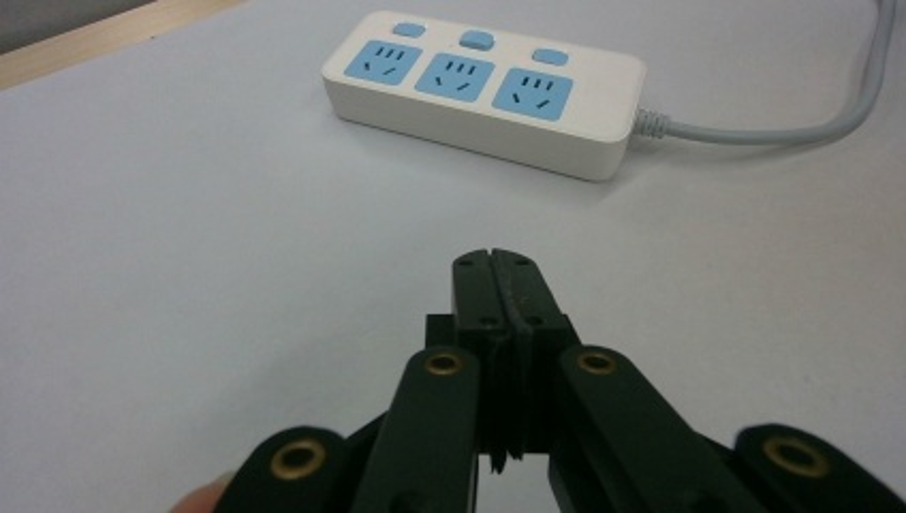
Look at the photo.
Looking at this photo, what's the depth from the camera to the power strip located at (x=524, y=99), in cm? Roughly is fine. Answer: around 23cm
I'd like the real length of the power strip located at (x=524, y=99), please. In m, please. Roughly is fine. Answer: around 0.17m
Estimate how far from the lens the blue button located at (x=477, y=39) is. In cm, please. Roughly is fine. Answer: around 26cm
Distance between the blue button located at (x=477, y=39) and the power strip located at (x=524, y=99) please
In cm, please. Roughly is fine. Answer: around 5cm
